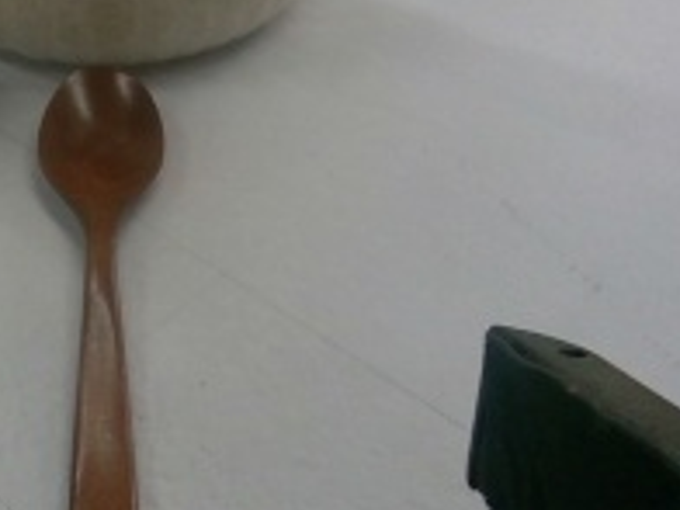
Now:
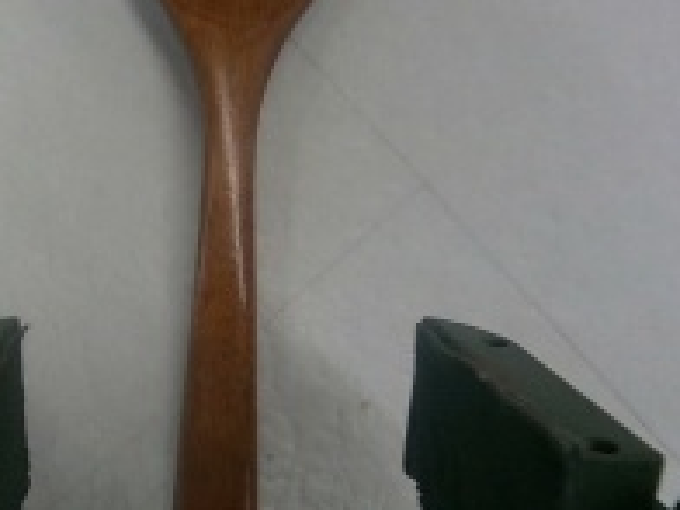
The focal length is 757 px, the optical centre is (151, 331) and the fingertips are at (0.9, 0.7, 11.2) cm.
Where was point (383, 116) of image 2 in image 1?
[194, 246]
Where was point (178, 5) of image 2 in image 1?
[68, 191]
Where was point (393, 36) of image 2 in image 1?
[195, 212]
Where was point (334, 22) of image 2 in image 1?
[160, 209]
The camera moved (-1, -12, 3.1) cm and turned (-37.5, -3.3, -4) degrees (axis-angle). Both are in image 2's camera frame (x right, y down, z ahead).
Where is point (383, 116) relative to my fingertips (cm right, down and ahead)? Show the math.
Same point in image 1: (194, 246)
Lens distortion: small
With the camera's turn undone = (194, 246) rotated by (37.5, 3.3, 4) degrees = (295, -393)
Disparity in y = -393 − 116 = -509 px
Pixels from centre = -393 − 331 = -724 px
Depth = (focal length × move down − pixels from centre × move ahead) ÷ disparity = (757 × (-12) − (-724) × 3.1) ÷ (-509) = (-9084 − (-2244.4)) ÷ (-509) = -6839.6 ÷ (-509) = 13.4 cm
Right of the camera = (x − centre x) × depth ÷ focal length = (383 − 151) × 13.4 ÷ 757 = 4.1 cm
Down from the camera = (y − centre y) × depth ÷ focal length = (116 − 331) × 13.4 ÷ 757 = -3.8 cm
Offset = (right, down, depth) − fingertips = (4.1, -3.8, 13.4) − (0.9, 0.7, 11.2) = (3.2, -4.5, 2.2) cm
Between the fingers? no
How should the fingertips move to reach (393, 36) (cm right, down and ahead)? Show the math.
Same point in image 1: (195, 212)
Lens distortion: small
With the camera's turn undone = (195, 212) rotated by (37.5, 3.3, 4) degrees = (304, -460)
Disparity in y = -460 − 36 = -496 px
Pixels from centre = -460 − 331 = -791 px
Depth = (focal length × move down − pixels from centre × move ahead) ÷ disparity = (757 × (-12) − (-791) × 3.1) ÷ (-496) = (-9084 − (-2452.1)) ÷ (-496) = -6631.9 ÷ (-496) = 13.4 cm
Right of the camera = (x − centre x) × depth ÷ focal length = (393 − 151) × 13.4 ÷ 757 = 4.3 cm
Down from the camera = (y − centre y) × depth ÷ focal length = (36 − 331) × 13.4 ÷ 757 = -5.2 cm
Offset = (right, down, depth) − fingertips = (4.3, -5.2, 13.4) − (0.9, 0.7, 11.2) = (3.4, -5.9, 2.2) cm
Between the fingers? no
